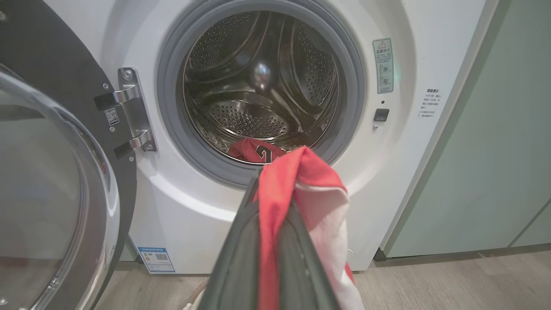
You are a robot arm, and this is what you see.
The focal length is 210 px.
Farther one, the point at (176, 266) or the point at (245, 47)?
The point at (245, 47).
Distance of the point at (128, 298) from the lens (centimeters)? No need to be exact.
54 centimetres.
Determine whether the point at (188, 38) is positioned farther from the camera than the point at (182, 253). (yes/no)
No.
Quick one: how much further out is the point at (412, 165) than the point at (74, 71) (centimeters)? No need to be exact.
17 centimetres.
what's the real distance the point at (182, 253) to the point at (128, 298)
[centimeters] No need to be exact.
22 centimetres.
